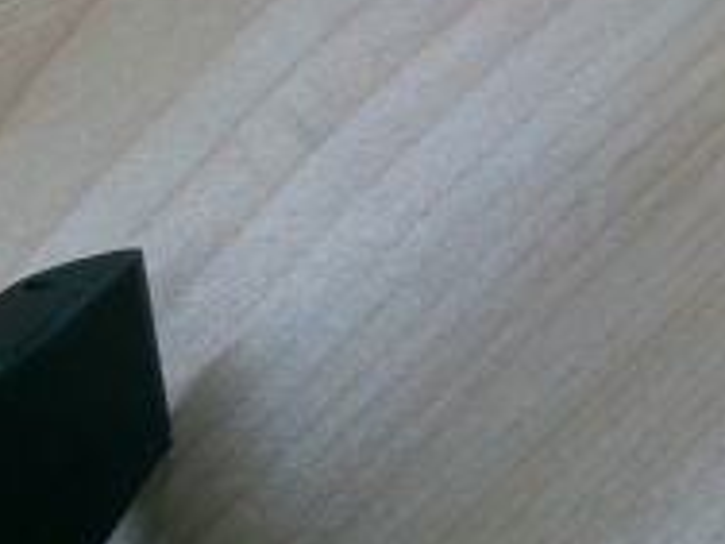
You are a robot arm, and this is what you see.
What's the depth to the spot at pixel (x=472, y=414)?
=> About 9.6cm.
Estimate the distance from the camera to the spot at pixel (x=599, y=55).
=> About 11.4cm.
Checking: how far is the spot at pixel (x=356, y=530) from my camera right now?
=> About 9.3cm.
